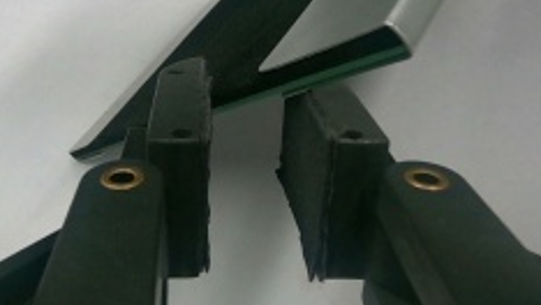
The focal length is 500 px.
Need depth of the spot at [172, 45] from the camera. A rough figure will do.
0.21 m

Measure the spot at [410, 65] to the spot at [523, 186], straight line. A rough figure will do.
0.06 m

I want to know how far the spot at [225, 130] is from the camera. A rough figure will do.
0.20 m

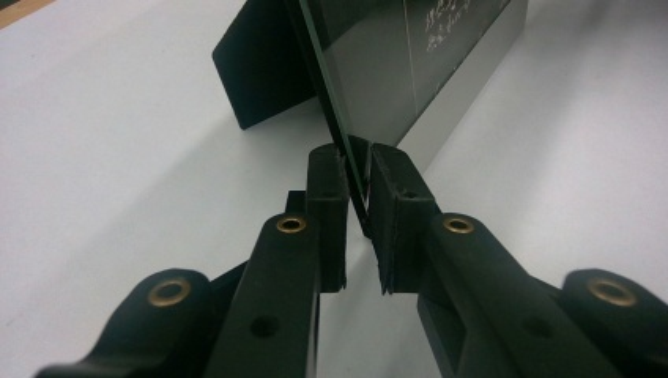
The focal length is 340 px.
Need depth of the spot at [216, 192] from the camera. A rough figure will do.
0.15 m

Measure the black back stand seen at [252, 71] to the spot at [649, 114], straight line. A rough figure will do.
0.18 m

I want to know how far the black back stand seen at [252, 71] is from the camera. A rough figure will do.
0.16 m

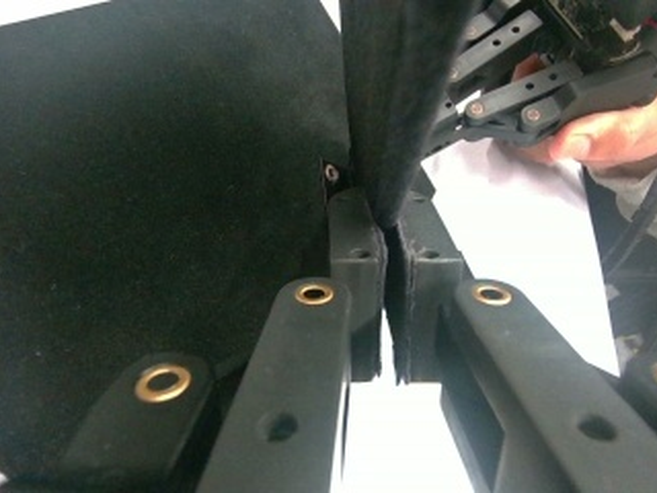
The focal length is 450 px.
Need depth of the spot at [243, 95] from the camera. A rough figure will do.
0.20 m

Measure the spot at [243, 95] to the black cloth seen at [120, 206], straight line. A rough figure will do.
0.09 m

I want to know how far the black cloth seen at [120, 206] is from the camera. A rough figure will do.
0.14 m

